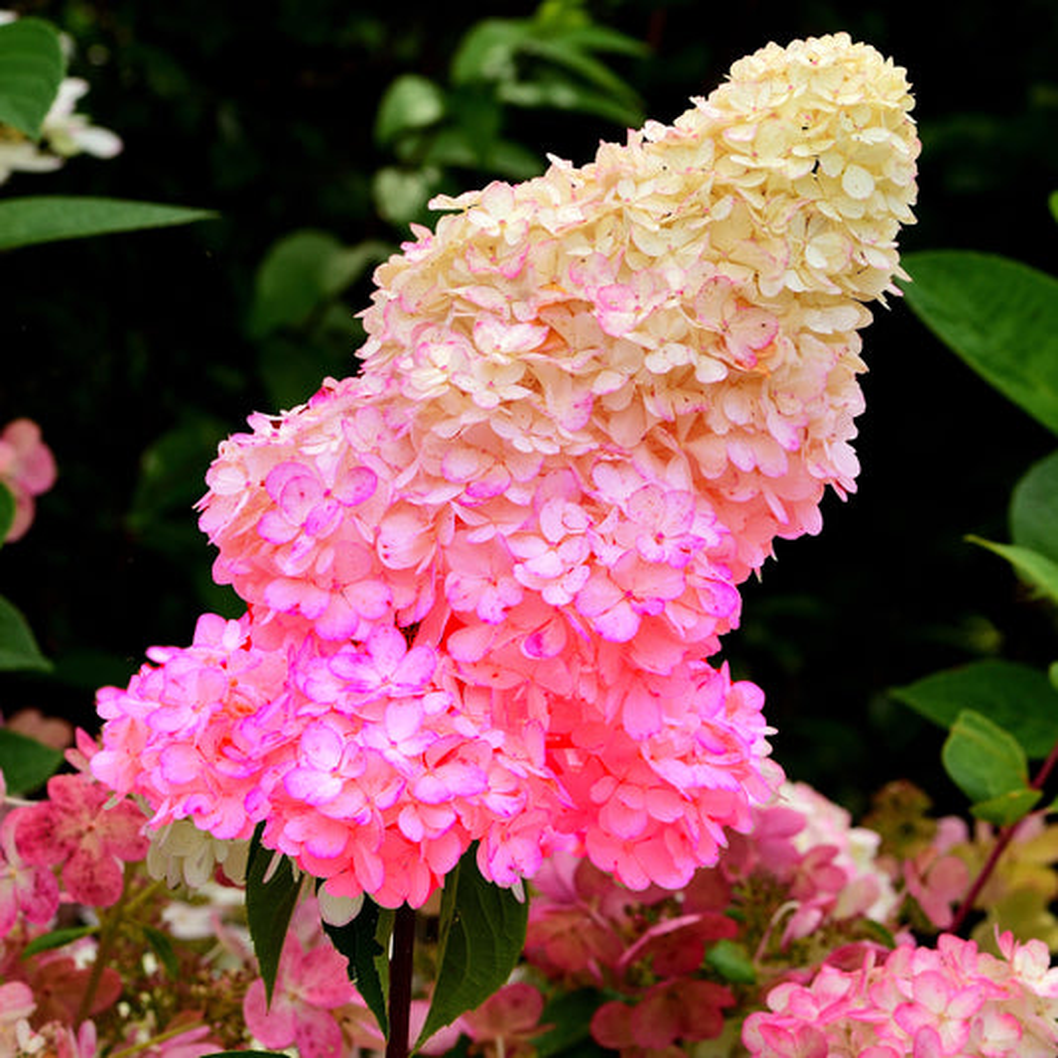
What is the Euclidean distance between the green leaf at (473,943) and the flower stem at (104,947)? Answer: ~15 centimetres
Can you see whether the flower stem at (104,947) or the green leaf at (473,943) is farther from the camera? Answer: The flower stem
